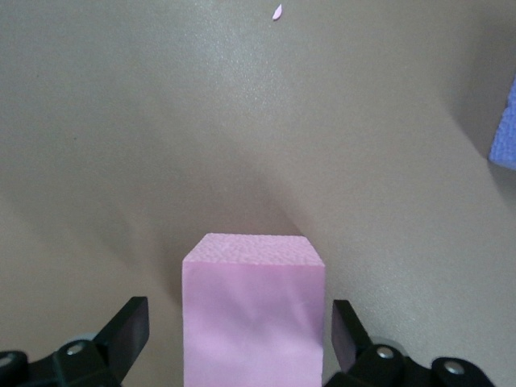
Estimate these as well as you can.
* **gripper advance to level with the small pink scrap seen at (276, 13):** 2.7 cm
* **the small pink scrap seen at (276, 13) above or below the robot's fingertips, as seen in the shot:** above
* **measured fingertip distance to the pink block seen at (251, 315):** 3.8 cm
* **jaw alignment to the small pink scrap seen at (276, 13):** right: 2.0 cm, then up: 16.5 cm
